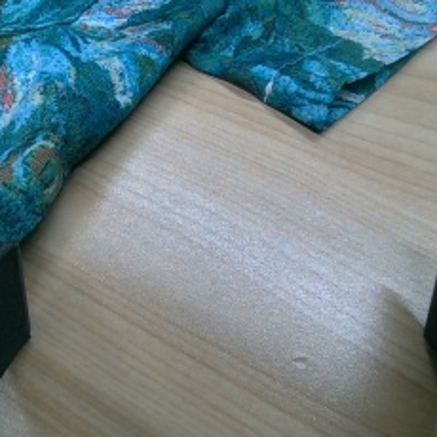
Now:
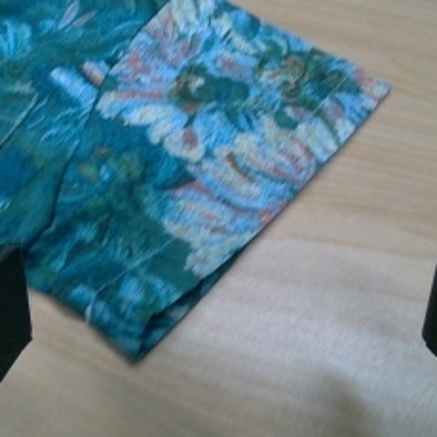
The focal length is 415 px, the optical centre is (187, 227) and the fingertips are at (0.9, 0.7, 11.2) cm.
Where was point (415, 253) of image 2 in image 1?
out of view
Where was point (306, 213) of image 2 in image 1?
out of view
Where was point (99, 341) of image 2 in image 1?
[277, 116]
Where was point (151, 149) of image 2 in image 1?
out of view
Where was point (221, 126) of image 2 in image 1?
out of view
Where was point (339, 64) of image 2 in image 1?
out of view
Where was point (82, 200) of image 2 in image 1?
out of view
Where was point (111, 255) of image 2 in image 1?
[280, 49]
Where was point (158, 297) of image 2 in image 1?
[345, 73]
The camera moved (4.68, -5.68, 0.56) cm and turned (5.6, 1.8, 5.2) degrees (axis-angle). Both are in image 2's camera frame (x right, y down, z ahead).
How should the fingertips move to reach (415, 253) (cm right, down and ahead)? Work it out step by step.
Same point in image 1: out of view, so can't triangulate
Estimated depth ≈ 13.7 cm
Right of the camera = (x - centre x) × depth / focal length = (415 - 187) × 13.7 / 415 = 7.5 cm
Down from the camera = (y - centre y) × depth / focal length = (253 - 227) × 13.7 / 415 = 0.9 cm
Offset = (right, down, depth) - fingertips = (7.5, 0.9, 13.7) - (0.9, 0.7, 11.2) = (6.6, 0.2, 2.5) cm
Between the fingers? no
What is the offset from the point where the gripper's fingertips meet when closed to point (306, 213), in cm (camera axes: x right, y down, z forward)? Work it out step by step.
Same point in image 1: out of view, so can't triangulate
Estimated depth ≈ 14.6 cm
Right of the camera = (x - centre x) × depth / focal length = (306 - 187) × 14.6 / 415 = 4.2 cm
Down from the camera = (y - centre y) × depth / focal length = (213 - 227) × 14.6 / 415 = -0.5 cm
Offset = (right, down, depth) - fingertips = (4.2, -0.5, 14.6) - (0.9, 0.7, 11.2) = (3.3, -1.2, 3.4) cm
Between the fingers? no
